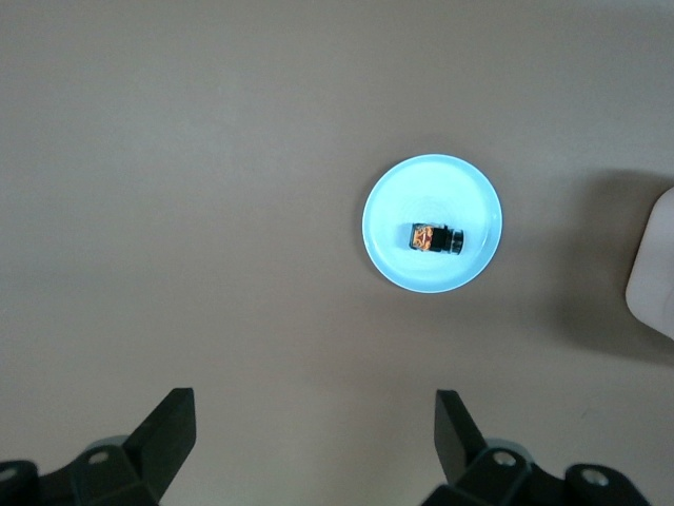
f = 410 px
Tell me whether the switch at x=437, y=238 sits left of the fingers.

No

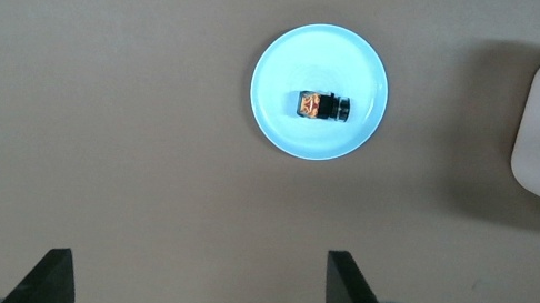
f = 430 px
Tell me whether the orange switch sits left of the fingers.

No

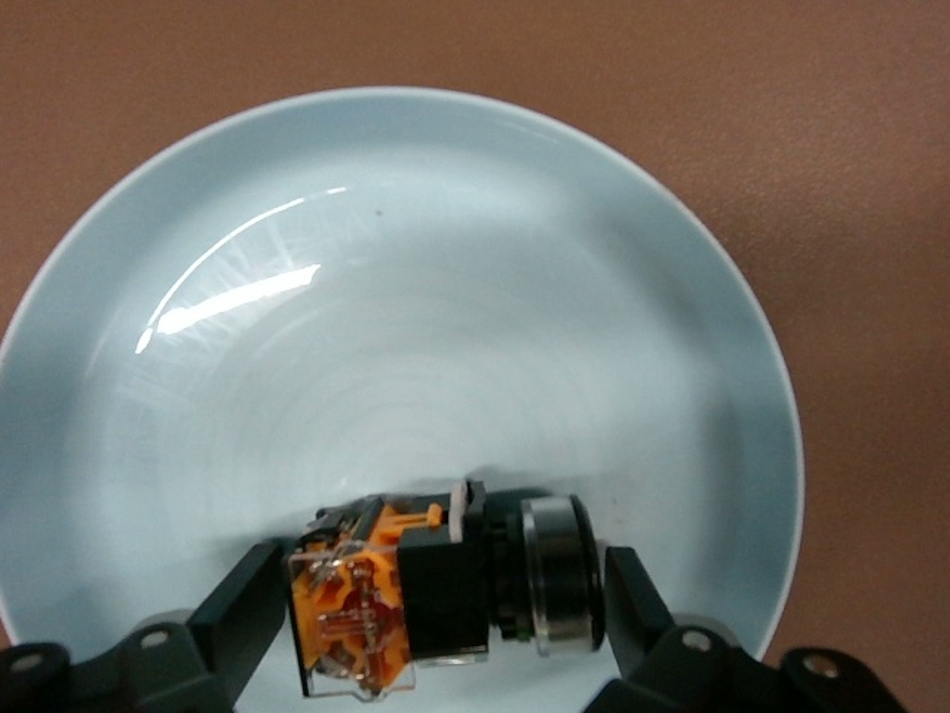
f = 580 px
Tell me whether the blue plate at x=624, y=268 sits left of the fingers.

No

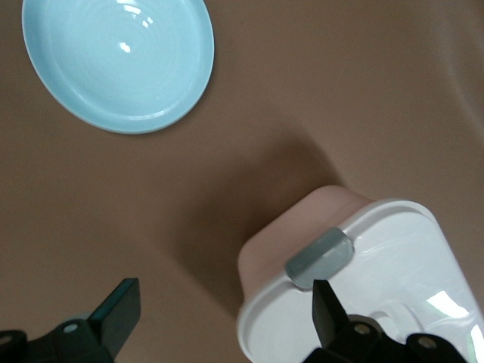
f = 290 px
Tell me whether the blue plate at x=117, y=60 sits left of the fingers.

Yes

